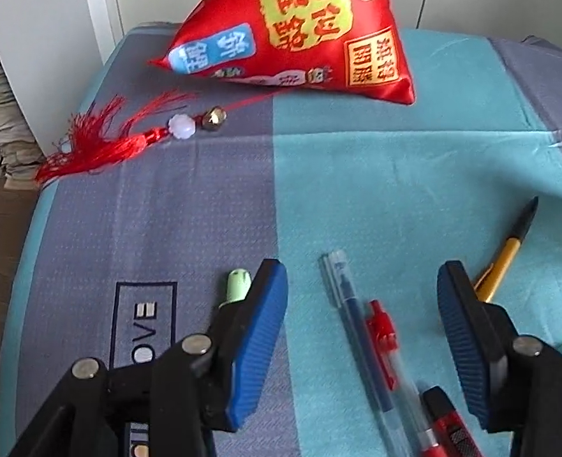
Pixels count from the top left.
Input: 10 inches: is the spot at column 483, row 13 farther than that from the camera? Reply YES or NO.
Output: YES
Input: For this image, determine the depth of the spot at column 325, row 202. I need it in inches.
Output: Approx. 10.2 inches
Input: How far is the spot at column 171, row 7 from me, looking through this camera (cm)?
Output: Approx. 55.7 centimetres
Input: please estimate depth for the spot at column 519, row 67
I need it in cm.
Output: Approx. 35.2 centimetres
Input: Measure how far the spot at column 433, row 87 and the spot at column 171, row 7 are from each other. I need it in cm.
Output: Approx. 46.4 centimetres
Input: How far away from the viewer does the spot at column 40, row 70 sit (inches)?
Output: Approx. 22.5 inches
